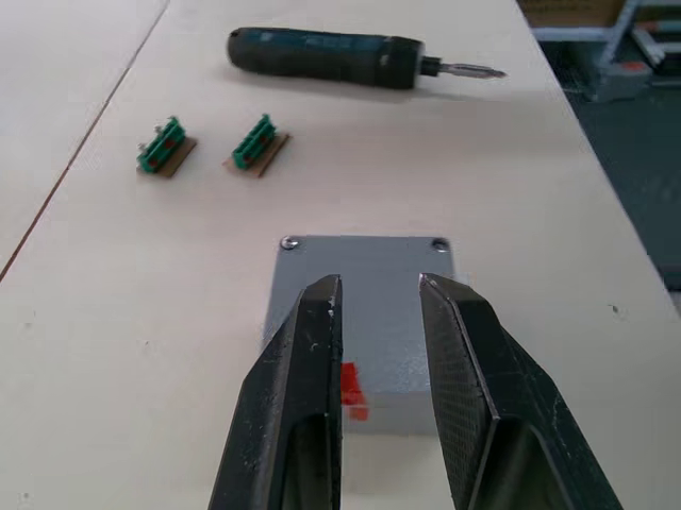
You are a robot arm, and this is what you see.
Operator: Can you estimate how far the surface at (x=134, y=336) is from the surface at (x=190, y=185), in cm? Format: JSON
Robot: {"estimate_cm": 12}
Operator: Guess how far the surface at (x=17, y=230) is from the lens. In cm, please. Format: JSON
Robot: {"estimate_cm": 28}
Operator: In terms of distance from the camera, by what margin does the surface at (x=190, y=185) exceed the surface at (x=249, y=413), in cm? Format: JSON
Robot: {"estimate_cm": 24}
Operator: Work out how far the surface at (x=517, y=370) is from the camera's viewpoint. In cm, please. Format: JSON
Robot: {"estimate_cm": 6}
Operator: The surface at (x=309, y=243) from the surface at (x=17, y=230), distance, in cm? Format: JSON
Robot: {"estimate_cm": 22}
